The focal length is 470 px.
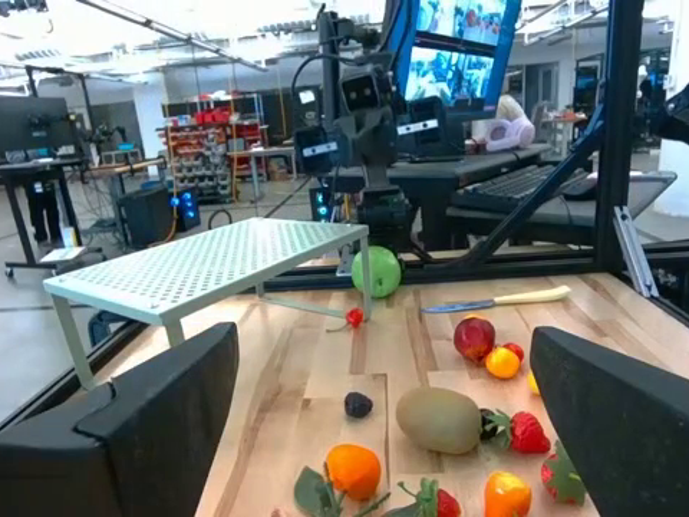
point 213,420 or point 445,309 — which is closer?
point 213,420

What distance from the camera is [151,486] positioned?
7.0 centimetres

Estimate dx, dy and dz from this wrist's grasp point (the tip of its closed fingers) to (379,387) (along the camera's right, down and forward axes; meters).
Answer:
(0.027, 0.113, 0.372)

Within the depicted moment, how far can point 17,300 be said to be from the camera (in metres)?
2.91

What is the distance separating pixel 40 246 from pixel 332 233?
13.160 ft

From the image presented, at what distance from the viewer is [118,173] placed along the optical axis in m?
3.77

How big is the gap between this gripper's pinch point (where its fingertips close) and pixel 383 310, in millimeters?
545

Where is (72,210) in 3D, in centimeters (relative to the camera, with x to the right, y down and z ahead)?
(-214.7, -37.9, 364.7)

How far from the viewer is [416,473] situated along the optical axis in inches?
14.46

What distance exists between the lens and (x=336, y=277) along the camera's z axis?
0.77 meters

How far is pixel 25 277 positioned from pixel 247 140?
2.26 meters

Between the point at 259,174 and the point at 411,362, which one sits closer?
the point at 411,362

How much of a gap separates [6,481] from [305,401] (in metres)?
0.44

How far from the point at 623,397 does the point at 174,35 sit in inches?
197.30

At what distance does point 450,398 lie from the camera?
399mm

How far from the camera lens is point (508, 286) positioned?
2.270 feet

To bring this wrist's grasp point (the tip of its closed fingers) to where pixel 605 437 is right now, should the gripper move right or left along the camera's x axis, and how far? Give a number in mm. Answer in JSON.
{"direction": "right", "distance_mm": 36}

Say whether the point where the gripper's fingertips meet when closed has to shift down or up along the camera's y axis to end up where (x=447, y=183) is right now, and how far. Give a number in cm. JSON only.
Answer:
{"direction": "up", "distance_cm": 18.8}

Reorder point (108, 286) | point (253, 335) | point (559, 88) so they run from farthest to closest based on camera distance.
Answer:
point (559, 88)
point (253, 335)
point (108, 286)

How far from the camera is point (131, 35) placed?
172.06 inches

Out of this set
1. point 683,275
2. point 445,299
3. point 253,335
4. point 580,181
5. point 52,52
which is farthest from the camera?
point 52,52

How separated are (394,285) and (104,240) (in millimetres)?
3782

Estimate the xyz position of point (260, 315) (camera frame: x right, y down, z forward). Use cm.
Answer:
(-12.1, 8.2, 67.0)

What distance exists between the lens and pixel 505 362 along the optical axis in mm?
474

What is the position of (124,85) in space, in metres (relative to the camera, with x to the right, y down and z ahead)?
(-2.150, -1.688, 4.520)

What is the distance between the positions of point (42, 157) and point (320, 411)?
3.95 meters
